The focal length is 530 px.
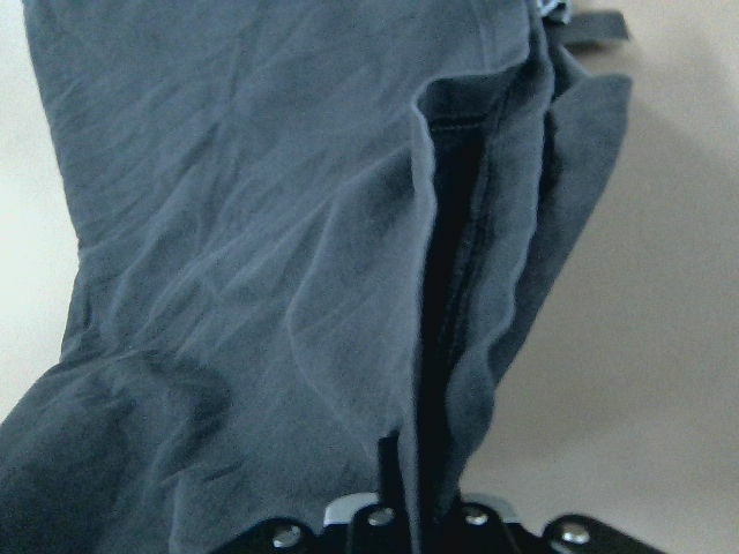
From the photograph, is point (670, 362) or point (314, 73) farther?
point (314, 73)

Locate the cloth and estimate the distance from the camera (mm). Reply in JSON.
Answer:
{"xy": [348, 231], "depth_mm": 209}

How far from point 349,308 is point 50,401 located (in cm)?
15.9

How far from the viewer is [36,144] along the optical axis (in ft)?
1.369

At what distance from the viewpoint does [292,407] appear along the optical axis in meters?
0.208

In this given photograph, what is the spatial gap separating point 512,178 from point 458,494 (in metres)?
0.109

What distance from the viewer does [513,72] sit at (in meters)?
0.197

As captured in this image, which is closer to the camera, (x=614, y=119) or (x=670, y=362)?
(x=614, y=119)

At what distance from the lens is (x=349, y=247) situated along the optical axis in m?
0.207

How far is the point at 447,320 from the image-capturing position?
16.9cm

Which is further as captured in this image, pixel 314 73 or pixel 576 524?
pixel 314 73

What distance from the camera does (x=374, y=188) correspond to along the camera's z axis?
21.1 cm

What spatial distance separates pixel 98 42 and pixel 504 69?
283 mm

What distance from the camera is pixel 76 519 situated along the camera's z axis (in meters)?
0.226

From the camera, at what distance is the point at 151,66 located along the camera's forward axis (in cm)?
32.7

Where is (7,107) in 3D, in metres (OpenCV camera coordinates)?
(-0.307, -0.141, 0.448)

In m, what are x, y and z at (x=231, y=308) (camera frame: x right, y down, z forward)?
(-0.063, 0.015, 0.241)

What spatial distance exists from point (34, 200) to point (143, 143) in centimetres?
16.3
